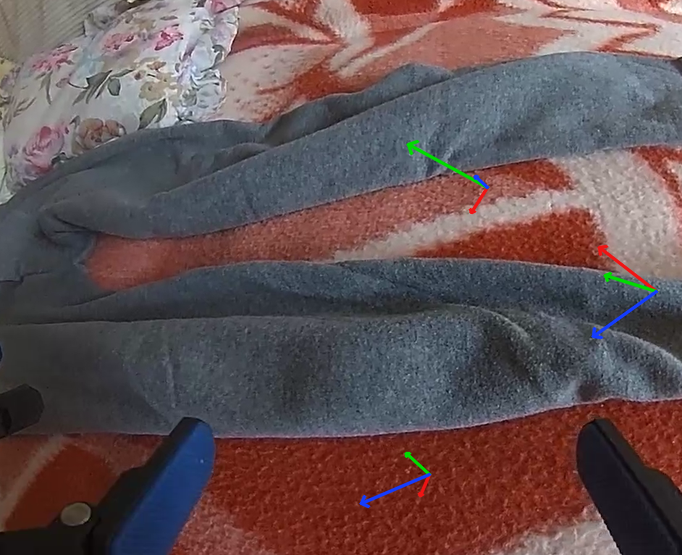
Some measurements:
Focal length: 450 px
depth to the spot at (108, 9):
21.3 inches
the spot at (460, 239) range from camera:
9.8 inches
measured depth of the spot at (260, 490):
7.5 inches
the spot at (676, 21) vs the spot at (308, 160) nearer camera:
the spot at (308, 160)
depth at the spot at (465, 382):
6.6 inches
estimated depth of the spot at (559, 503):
5.6 inches
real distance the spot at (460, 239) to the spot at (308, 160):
4.5 inches
